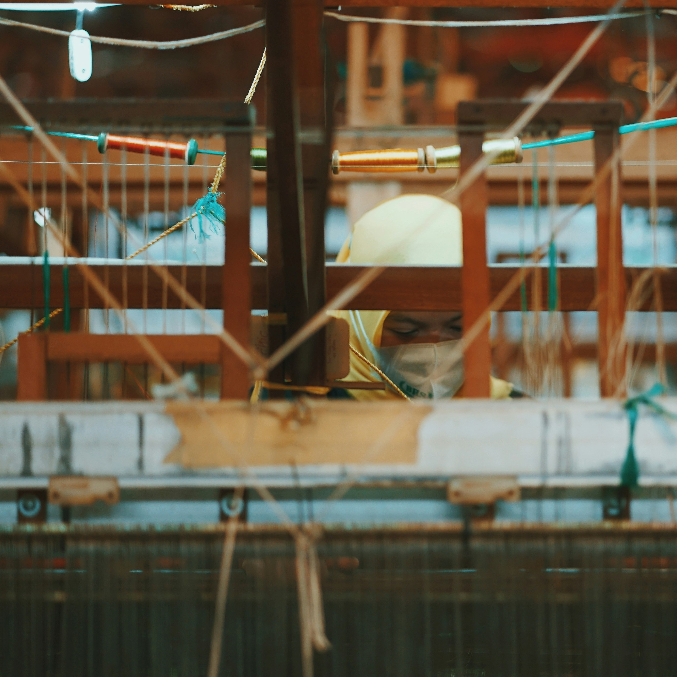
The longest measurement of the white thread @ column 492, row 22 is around 1.9 ft.
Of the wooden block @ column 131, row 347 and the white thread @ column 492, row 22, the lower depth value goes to the wooden block.
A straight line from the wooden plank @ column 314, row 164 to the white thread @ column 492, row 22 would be 1.5 ft long.
